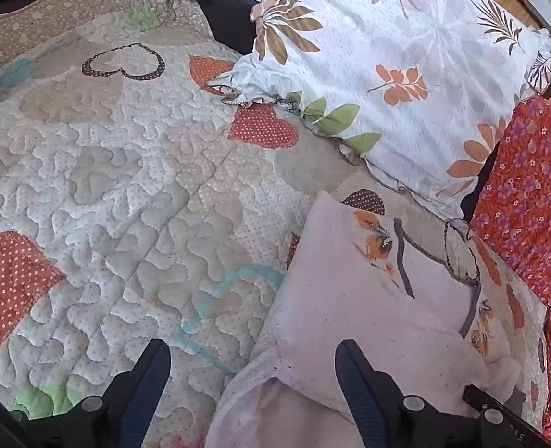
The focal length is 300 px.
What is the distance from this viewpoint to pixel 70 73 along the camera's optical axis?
26.0cm

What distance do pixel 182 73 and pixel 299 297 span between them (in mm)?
320

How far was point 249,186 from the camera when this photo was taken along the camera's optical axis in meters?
0.287

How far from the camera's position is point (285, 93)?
0.371 meters

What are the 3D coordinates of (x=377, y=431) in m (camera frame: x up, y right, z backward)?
(-0.055, 0.030, -0.063)

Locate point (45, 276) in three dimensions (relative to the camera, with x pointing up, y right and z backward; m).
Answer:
(-0.029, -0.148, -0.148)

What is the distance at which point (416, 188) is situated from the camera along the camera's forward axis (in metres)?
0.416

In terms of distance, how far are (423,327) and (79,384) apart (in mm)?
291

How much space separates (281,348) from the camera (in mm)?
177

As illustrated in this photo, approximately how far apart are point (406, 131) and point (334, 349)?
306mm

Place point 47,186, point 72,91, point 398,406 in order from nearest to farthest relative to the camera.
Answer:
point 398,406, point 47,186, point 72,91

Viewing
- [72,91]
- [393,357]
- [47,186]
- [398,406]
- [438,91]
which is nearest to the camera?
[398,406]

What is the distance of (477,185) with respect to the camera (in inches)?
18.61

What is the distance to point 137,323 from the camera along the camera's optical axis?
16.8 cm

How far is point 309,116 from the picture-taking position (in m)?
0.386

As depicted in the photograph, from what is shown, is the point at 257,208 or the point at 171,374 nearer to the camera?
the point at 171,374

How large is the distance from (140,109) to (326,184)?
224 mm

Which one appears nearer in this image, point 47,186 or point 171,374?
point 171,374

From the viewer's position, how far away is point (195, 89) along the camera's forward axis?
0.337m

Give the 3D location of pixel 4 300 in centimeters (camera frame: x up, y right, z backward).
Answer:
(-4.2, -17.4, -12.6)

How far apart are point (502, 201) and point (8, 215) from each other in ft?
2.401

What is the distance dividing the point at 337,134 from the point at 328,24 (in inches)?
6.49

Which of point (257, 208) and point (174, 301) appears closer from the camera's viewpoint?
point (174, 301)
